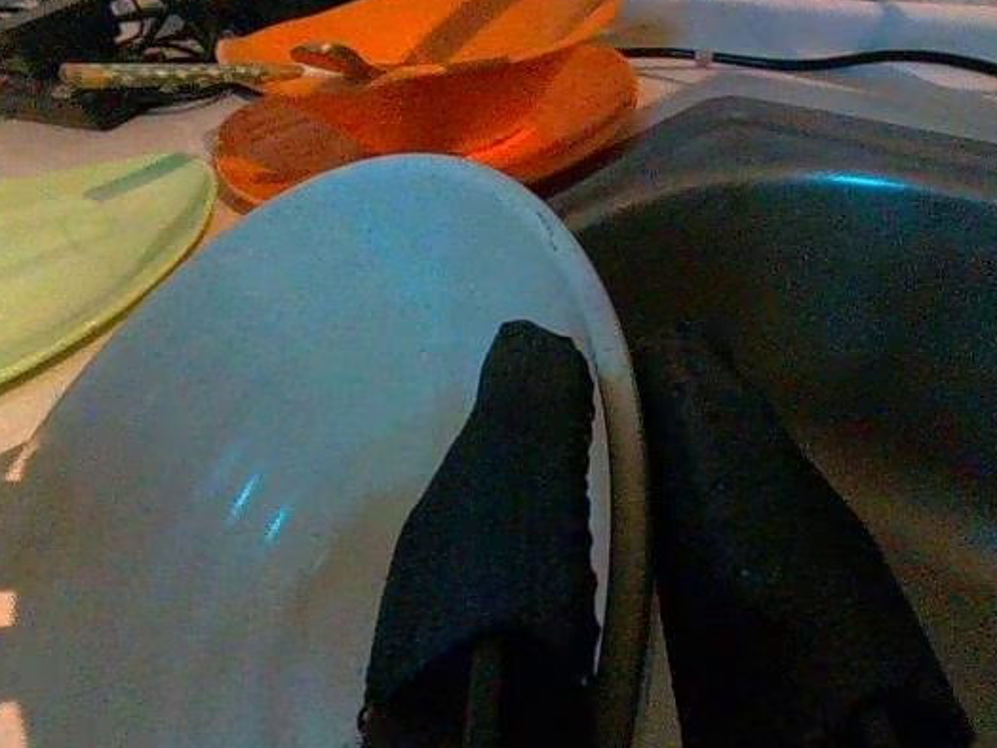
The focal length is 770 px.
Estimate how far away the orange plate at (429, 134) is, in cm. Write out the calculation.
True size ≈ 21.0 cm
Edge pixels: (218, 170), (634, 100)
Size in the image = √((634 - 218)² + (170 - 100)²) = 422 px
Distance = focal length · true size / size in the image = 770 · 21.0 / 422 = 38.3 cm
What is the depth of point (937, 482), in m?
0.346
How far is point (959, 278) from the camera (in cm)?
29.8
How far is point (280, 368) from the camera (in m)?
0.179
